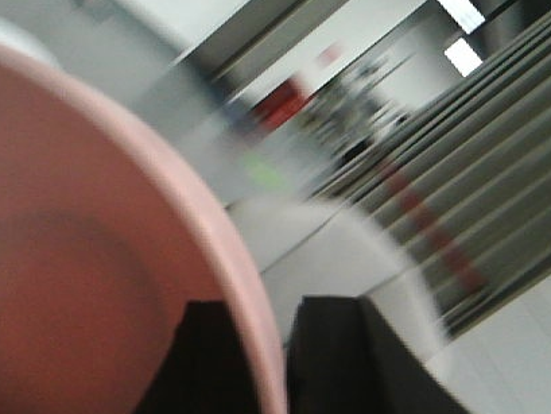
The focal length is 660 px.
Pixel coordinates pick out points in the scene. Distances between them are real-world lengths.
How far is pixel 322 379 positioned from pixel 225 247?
2.3 centimetres

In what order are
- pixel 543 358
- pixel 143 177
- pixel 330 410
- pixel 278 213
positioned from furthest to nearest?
pixel 543 358 → pixel 278 213 → pixel 143 177 → pixel 330 410

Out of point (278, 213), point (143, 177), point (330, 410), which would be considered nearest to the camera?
point (330, 410)

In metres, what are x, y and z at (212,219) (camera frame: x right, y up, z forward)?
(-0.010, -0.002, 0.102)

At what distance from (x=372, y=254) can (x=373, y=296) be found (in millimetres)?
65

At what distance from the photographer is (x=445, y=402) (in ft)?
0.266

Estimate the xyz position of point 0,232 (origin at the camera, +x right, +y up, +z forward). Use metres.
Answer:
(-0.062, -0.006, 0.149)

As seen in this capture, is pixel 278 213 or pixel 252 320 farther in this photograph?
pixel 278 213

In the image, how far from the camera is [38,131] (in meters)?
0.129

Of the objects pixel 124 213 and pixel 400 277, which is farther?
pixel 400 277

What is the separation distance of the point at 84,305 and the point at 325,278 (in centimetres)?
89.8

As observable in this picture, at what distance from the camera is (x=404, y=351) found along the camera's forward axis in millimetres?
92

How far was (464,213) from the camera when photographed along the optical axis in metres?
2.230

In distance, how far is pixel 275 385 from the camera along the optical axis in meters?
0.090

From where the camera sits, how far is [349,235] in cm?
103.8

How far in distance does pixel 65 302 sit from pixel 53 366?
0.048 feet

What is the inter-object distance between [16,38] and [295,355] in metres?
0.779

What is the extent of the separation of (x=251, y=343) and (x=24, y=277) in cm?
7.8

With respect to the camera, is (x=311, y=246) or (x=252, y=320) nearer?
(x=252, y=320)

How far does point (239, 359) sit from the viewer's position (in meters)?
0.095

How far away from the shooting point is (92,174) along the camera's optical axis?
0.444 ft

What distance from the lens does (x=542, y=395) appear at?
2.081m

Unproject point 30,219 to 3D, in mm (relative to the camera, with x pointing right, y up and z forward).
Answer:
(-55, -3, 147)
